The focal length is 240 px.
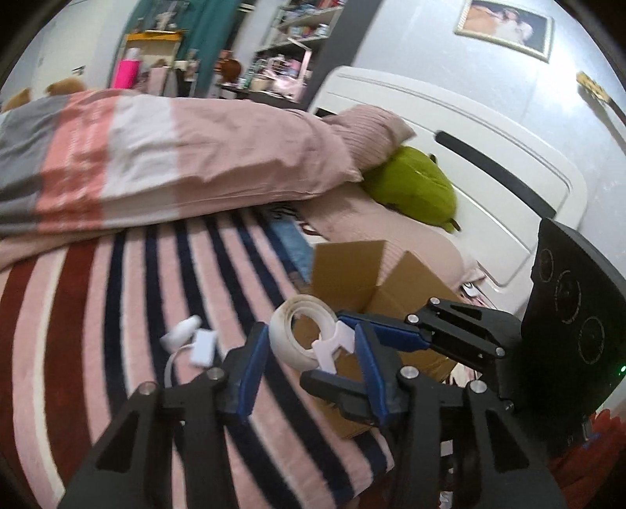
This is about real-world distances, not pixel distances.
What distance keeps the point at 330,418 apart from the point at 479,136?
0.914 m

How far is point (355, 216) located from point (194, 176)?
1.282 feet

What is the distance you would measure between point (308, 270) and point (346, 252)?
0.220 m

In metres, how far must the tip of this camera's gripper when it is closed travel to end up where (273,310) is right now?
0.259

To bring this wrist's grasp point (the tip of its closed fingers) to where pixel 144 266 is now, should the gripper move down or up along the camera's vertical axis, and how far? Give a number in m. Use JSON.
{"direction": "up", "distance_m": 0.033}

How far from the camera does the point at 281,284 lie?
43.2 centimetres

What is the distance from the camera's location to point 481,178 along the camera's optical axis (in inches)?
24.16

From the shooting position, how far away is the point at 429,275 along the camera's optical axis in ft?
0.961

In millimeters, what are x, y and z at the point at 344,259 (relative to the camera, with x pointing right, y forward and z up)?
(38, 280, 7)

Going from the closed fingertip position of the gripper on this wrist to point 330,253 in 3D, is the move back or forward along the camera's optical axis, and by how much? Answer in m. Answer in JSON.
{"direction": "forward", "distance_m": 0.132}

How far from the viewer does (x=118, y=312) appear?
258 mm

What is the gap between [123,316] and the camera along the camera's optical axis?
25.7cm

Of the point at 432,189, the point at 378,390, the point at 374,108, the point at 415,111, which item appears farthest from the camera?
the point at 415,111

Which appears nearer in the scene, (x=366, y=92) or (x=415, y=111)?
(x=415, y=111)

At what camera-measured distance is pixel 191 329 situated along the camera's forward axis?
284 mm

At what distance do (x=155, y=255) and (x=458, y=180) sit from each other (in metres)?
0.895

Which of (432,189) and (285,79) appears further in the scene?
(285,79)

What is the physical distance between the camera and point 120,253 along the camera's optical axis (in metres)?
0.335

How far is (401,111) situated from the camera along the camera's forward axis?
82.7cm

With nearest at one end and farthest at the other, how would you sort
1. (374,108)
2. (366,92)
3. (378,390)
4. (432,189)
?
(378,390) → (374,108) → (432,189) → (366,92)

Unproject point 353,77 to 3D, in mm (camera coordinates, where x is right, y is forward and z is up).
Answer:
(231, 1008, 1030)

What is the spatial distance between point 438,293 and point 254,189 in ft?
1.358

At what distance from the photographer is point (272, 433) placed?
0.748 feet

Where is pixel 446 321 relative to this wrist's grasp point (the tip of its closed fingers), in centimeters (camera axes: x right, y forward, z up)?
(8.8, 0.6, -0.2)

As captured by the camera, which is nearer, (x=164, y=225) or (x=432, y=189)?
(x=164, y=225)

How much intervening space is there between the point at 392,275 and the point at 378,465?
271mm

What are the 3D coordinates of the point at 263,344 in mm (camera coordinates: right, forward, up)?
(-23, 107, -37)
